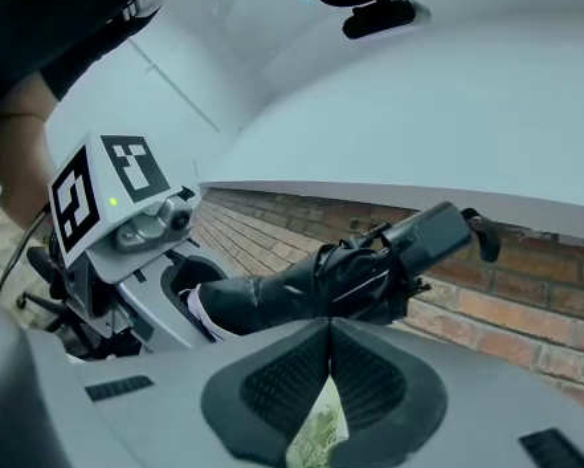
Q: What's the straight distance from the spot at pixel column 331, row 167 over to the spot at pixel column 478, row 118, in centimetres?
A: Around 43.8 cm.
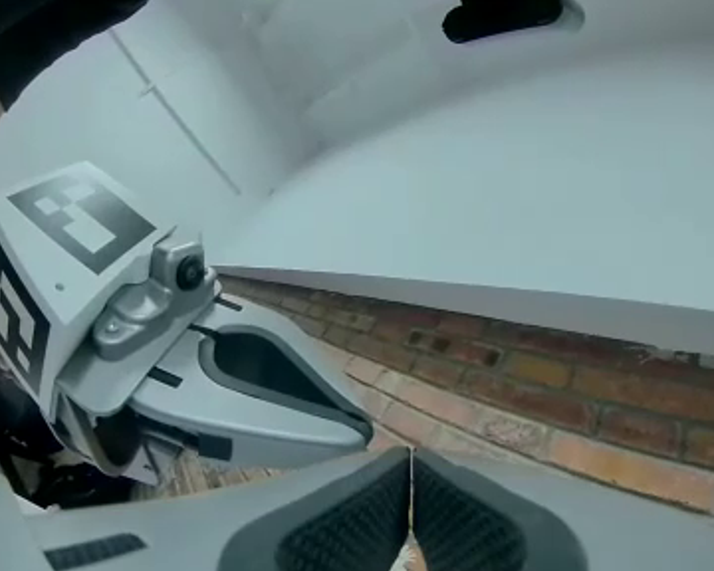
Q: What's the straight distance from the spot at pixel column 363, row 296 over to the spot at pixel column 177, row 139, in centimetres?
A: Around 249.6 cm.
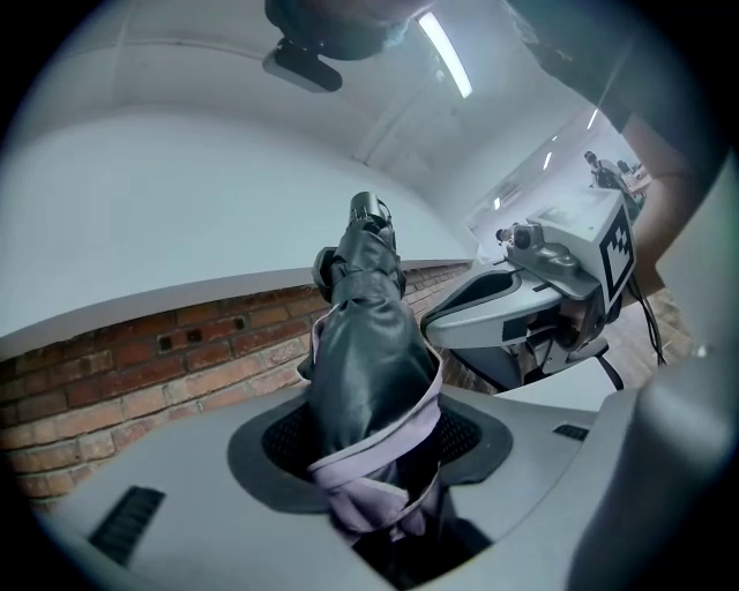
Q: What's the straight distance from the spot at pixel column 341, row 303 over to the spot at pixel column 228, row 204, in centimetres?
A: Around 56.1 cm.
